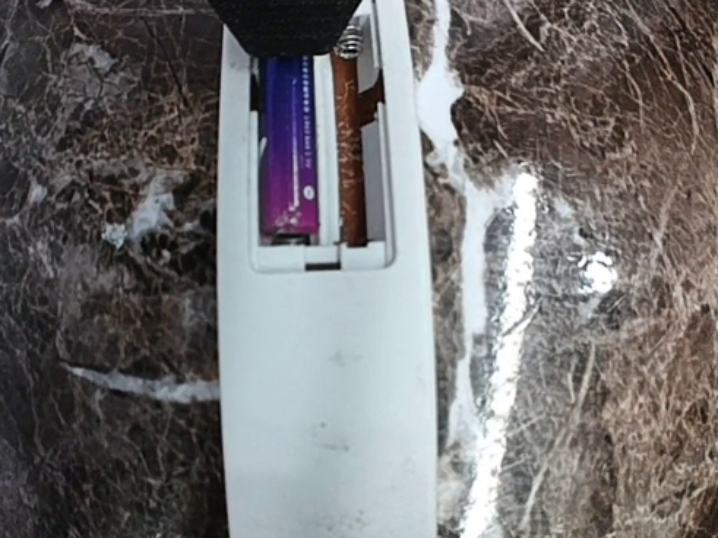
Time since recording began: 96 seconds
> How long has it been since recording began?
It has been 96 seconds since recording began.
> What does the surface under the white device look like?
Shiny brown marble with white veins
> What distance separates the purple battery at (x=293, y=139) from the camera?
8 cm
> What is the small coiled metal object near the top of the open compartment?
A metal spring contact
> depth of the surface at (x=117, y=420)
9 cm
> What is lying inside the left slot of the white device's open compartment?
A purple and blue battery
